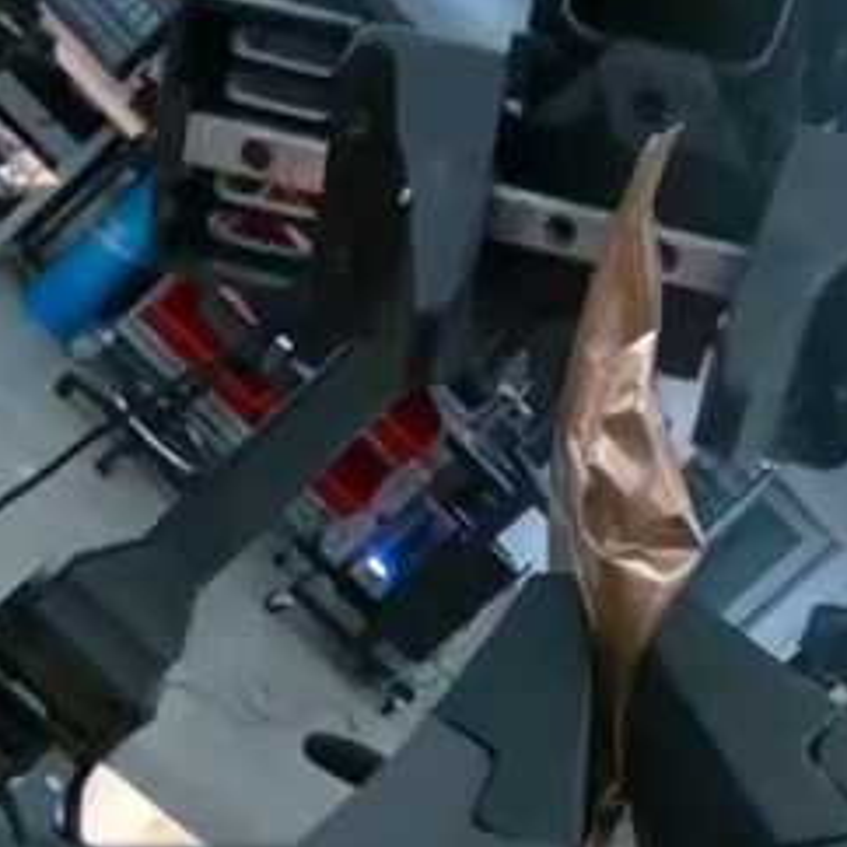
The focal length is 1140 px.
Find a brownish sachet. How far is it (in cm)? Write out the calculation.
Location: (621, 519)
Endpoints: (554, 505), (687, 505)
Apparent size = 687 - 554 = 133 px
Actual size ≈ 1.2 cm
Depth = focal length · actual size / apparent size = 1140 · 1.2 / 133 = 10.3 cm
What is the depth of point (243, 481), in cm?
56.4
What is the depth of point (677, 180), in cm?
21.6
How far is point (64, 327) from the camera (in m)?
3.820
